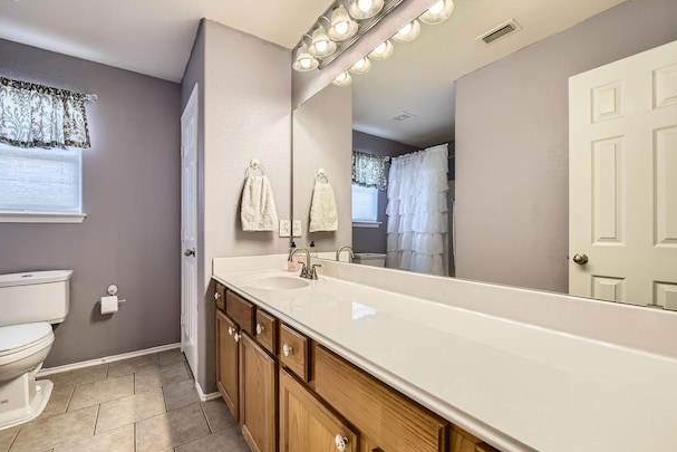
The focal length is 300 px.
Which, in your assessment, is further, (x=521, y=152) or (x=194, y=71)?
(x=194, y=71)

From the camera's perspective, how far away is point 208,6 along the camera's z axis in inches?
66.6

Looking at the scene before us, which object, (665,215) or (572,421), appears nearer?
(572,421)

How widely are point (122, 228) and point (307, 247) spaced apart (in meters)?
1.59

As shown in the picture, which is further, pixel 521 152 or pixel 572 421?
pixel 521 152

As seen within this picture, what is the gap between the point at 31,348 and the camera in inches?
62.5

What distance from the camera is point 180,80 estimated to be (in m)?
2.57

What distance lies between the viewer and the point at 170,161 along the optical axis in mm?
2556

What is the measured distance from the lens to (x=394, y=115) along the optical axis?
1.38 metres

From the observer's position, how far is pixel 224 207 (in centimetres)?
184

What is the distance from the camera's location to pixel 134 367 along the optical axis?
220 centimetres

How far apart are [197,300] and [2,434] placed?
42.7 inches

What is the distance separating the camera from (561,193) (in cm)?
82

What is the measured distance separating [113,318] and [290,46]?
8.14 feet

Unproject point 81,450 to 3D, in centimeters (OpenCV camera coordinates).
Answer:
(-123, 107, 138)

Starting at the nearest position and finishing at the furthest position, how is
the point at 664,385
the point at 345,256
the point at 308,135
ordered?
the point at 664,385 → the point at 345,256 → the point at 308,135

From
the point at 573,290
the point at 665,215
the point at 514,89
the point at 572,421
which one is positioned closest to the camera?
the point at 572,421

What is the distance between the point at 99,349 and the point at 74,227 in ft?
3.17

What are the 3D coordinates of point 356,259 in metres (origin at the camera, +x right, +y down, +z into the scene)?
(0.09, 0.18, 1.57)

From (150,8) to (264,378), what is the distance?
2.10 meters

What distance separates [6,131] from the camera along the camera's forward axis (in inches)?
75.3

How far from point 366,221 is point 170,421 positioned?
1.54 metres

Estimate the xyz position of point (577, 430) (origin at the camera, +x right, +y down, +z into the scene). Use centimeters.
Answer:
(31, 27, 39)
